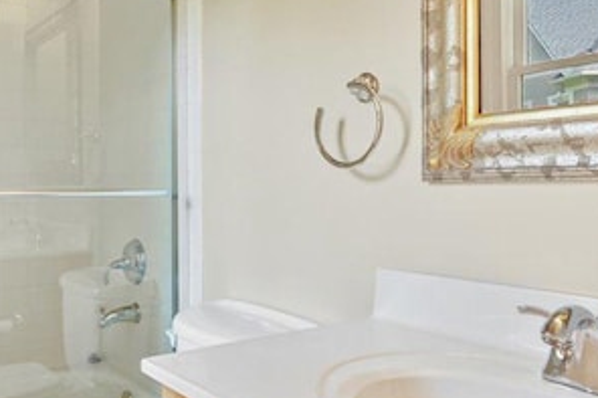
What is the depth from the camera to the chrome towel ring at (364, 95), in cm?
113.6
